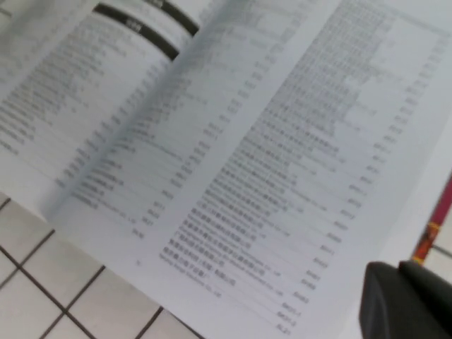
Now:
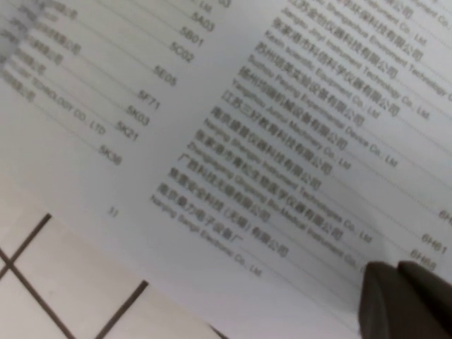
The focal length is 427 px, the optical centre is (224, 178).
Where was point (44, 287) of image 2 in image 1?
[90, 324]
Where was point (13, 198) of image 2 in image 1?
[69, 268]
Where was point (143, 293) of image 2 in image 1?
[155, 321]
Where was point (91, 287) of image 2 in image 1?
[121, 321]
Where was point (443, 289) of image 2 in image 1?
on the gripper
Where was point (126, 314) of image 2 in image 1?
[144, 336]
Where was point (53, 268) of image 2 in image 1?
[96, 310]
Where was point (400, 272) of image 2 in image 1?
on the gripper
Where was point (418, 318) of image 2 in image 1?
on the gripper
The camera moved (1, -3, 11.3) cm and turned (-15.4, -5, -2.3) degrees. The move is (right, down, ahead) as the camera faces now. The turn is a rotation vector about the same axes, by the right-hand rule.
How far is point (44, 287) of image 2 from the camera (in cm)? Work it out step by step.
In image 1: (90, 324)
Lens distortion: small
Corrected for the turn = (90, 324) rotated by (15.4, 5, 2.3) degrees = (133, 198)
Parallax in x = 133 - 44 = 89 px
Pixels from centre = 133 - 224 = -91 px
Depth = (focal length * move right - pixels from centre * move ahead) / parallax = (427 * 1 - (-91) * 11.3) / 89 = (427 - (-1028.3)) / 89 = 1455.3 / 89 = 16.4 cm
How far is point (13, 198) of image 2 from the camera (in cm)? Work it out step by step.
In image 1: (69, 268)
Lens distortion: small
Corrected for the turn = (69, 268) rotated by (15.4, 5, 2.3) degrees = (111, 146)
Parallax in x = 111 - 13 = 98 px
Pixels from centre = 111 - 224 = -113 px
Depth = (focal length * move right - pixels from centre * move ahead) / parallax = (427 * 1 - (-113) * 11.3) / 98 = (427 - (-1276.9)) / 98 = 1703.9 / 98 = 17.4 cm
